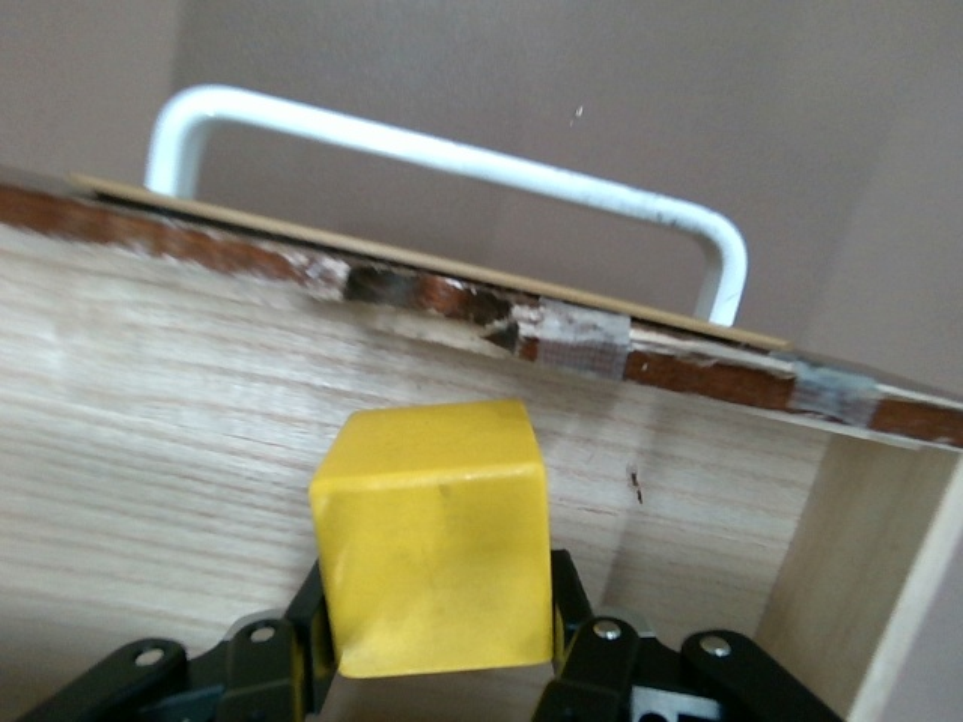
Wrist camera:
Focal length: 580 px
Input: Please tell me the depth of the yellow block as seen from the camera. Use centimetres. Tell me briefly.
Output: Maybe 12.1 cm.
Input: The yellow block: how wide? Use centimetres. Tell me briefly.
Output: Just about 4.9 cm.
